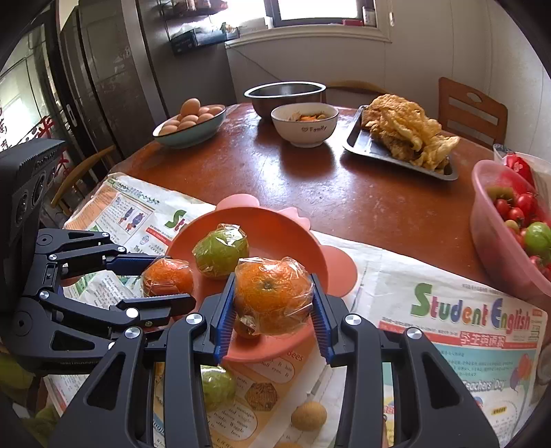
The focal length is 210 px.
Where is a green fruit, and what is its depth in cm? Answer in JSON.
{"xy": [217, 254], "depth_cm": 16.4}
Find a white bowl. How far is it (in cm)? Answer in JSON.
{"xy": [303, 134], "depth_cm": 29.8}
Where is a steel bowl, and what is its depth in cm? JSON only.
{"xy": [267, 97], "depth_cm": 36.3}
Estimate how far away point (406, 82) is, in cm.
72.5
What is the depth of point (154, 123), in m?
0.69
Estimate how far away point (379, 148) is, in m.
0.32
